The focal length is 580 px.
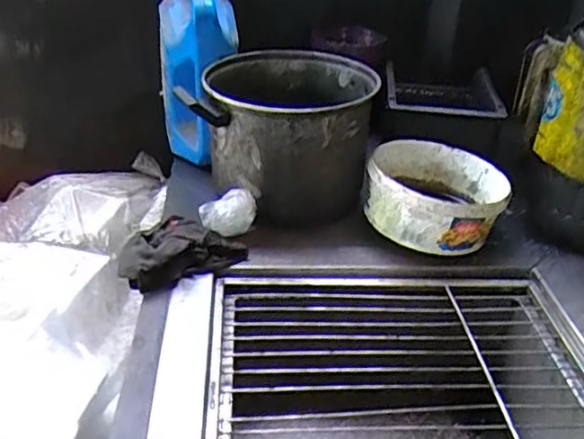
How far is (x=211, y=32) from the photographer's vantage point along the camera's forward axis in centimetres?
92.5

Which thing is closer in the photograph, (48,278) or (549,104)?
(549,104)

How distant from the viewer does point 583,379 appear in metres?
0.659

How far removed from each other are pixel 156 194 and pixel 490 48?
726 mm

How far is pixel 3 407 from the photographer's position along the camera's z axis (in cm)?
75.3

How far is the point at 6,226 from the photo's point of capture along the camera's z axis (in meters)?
1.090

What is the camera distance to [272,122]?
75.3cm

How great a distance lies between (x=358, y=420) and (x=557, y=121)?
1.585 feet

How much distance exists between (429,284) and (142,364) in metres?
0.386

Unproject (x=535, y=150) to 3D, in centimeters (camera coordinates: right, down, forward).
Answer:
(34.8, -9.8, 82.4)

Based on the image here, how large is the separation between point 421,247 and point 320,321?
7.31 inches

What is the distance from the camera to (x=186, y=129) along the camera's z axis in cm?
103.3

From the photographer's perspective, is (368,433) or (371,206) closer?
(368,433)

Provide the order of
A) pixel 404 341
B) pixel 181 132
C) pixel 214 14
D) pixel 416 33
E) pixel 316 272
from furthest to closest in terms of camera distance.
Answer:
pixel 416 33 > pixel 181 132 > pixel 214 14 > pixel 316 272 > pixel 404 341

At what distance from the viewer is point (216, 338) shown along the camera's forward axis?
662 millimetres

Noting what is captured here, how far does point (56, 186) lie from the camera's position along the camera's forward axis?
1197mm

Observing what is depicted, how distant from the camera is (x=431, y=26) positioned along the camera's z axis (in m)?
1.291

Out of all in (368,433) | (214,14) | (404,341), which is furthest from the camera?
(214,14)

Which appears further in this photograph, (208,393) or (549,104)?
(549,104)

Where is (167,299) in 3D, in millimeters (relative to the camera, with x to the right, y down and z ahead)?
(-151, 96, 700)

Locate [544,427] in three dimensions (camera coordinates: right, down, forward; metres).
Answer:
(0.265, 0.218, 0.606)

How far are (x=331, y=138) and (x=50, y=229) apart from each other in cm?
63.3

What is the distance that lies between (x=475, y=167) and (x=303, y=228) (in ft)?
0.927
